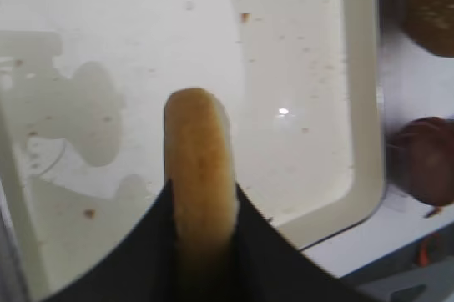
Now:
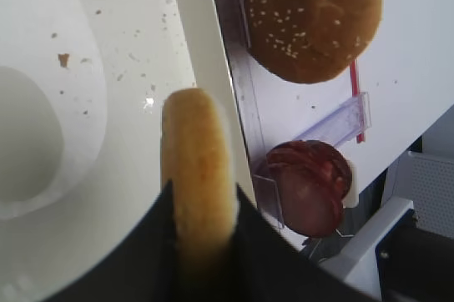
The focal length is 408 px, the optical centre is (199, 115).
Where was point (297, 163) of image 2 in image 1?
[432, 134]
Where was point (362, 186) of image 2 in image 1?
out of view
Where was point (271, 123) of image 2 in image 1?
[412, 102]
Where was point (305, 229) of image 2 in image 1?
[431, 197]
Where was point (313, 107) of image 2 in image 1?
out of view
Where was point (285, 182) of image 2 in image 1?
[416, 150]
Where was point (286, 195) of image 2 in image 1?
[416, 163]
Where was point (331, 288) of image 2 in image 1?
on the gripper
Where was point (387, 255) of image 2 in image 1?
out of view
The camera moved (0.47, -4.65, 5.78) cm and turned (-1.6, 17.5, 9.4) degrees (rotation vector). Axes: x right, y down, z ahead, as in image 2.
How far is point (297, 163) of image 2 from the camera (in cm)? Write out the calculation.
Same point in image 1: (432, 134)
Lens distortion: small
With the camera's turn undone = (432, 134) rotated by (1.6, -17.5, -9.4) degrees = (287, 97)
Disparity in y = 97 - 163 = -66 px
Pixels from centre = 97 - 115 = -18 px
Depth = (focal length * move down - pixels from centre * move ahead) / disparity = (408 * (-4.65) - (-18) * 5.78) / (-66) = (-1897.2 - (-104.04)) / (-66) = -1793.16 / (-66) = 27.2 cm
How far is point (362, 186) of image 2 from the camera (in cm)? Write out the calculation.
Same point in image 1: out of view, so can't triangulate
Depth by eye: about 43.0 cm
